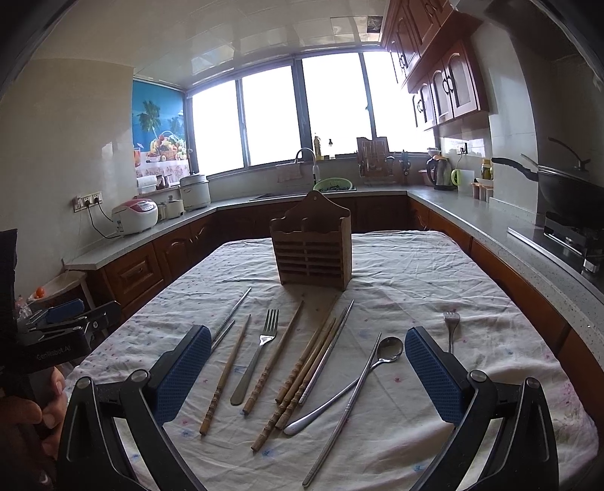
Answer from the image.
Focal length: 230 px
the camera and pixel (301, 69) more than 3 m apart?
No
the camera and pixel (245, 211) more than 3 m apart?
No
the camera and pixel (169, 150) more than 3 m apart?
No
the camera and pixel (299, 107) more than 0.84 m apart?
Yes
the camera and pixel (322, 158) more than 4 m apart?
No
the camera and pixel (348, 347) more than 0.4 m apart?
No
